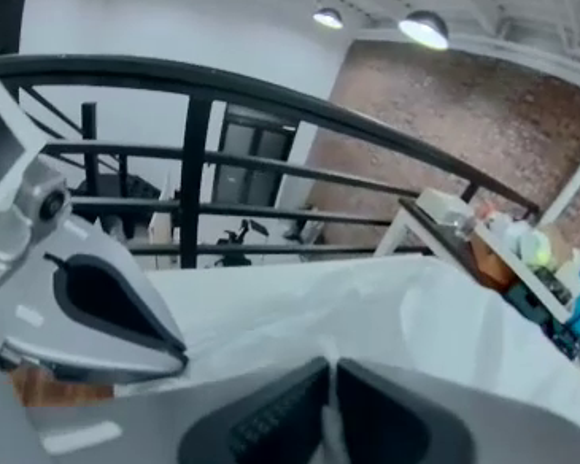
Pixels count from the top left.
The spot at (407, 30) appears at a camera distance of 184 centimetres.
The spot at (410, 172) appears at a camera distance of 338 centimetres.
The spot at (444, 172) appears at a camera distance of 282 centimetres.
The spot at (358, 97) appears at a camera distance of 471 centimetres.
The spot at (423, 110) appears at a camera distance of 316 centimetres.
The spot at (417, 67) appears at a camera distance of 324 centimetres.
